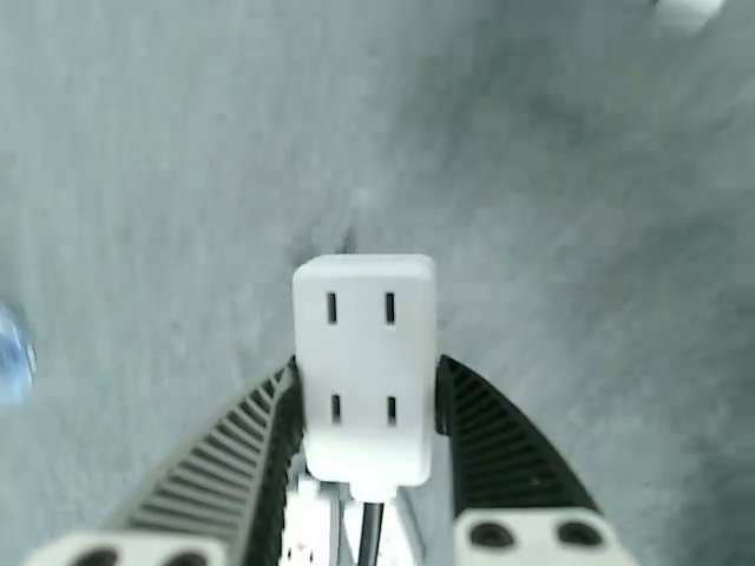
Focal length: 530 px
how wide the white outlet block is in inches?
1.2 inches

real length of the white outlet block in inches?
2.3 inches

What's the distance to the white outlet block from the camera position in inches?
4.7 inches

